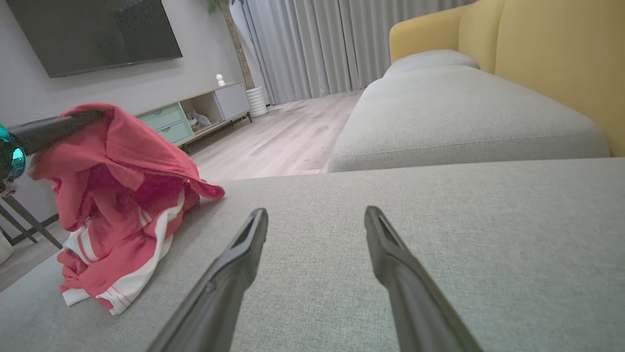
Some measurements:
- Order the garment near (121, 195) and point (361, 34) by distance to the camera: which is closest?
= garment near (121, 195)
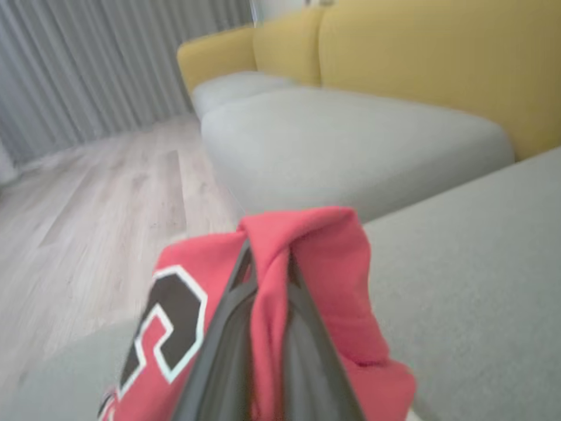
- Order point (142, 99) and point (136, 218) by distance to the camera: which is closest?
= point (136, 218)
